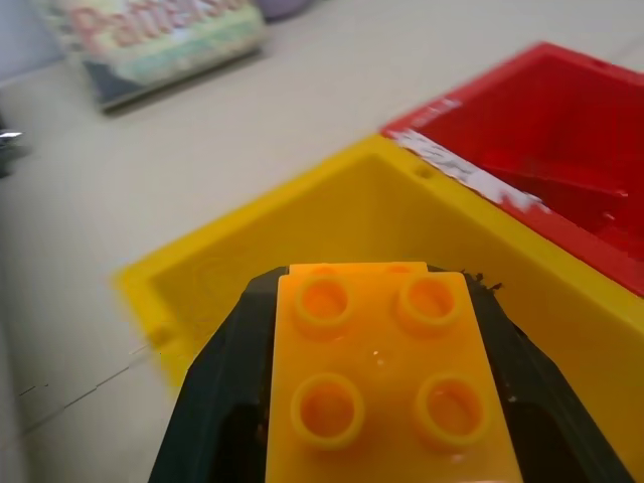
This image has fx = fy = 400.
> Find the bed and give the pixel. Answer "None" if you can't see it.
None
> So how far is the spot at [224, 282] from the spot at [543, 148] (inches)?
7.6 inches
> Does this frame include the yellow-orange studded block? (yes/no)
yes
